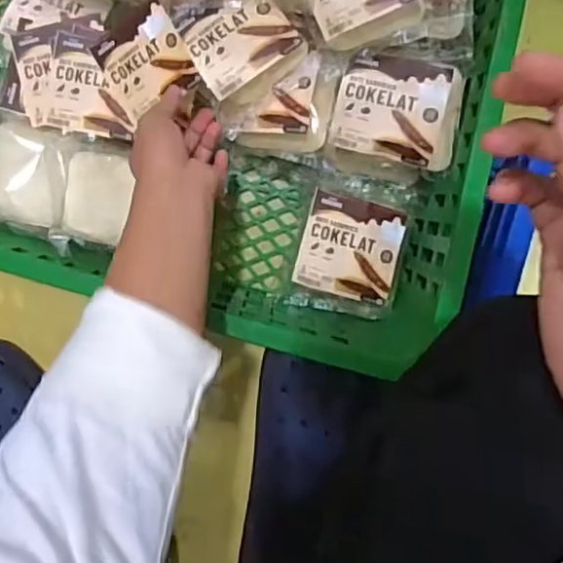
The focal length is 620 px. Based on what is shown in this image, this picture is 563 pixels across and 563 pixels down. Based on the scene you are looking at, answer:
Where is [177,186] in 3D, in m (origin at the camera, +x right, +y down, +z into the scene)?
(-0.074, -0.068, 0.426)

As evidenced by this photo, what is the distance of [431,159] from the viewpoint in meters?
0.547

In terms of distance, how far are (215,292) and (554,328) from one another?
1.382 feet

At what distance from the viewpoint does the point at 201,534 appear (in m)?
0.679

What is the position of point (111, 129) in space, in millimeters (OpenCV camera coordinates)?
(-161, -144, 554)

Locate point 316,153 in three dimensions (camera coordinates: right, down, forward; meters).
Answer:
(0.029, -0.117, 0.546)

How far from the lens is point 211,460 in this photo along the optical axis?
0.676 m

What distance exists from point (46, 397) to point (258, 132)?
30.1 centimetres

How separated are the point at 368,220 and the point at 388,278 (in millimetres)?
56

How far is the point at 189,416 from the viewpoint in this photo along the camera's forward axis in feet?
1.194

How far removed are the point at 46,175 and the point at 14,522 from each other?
0.322 meters

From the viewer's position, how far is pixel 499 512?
1.530ft

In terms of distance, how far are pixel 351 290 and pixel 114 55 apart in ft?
1.016

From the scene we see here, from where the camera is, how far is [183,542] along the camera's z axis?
2.235 ft

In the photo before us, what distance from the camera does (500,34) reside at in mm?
493

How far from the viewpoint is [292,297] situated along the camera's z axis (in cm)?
61.9

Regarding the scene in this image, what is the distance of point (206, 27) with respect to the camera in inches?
19.88
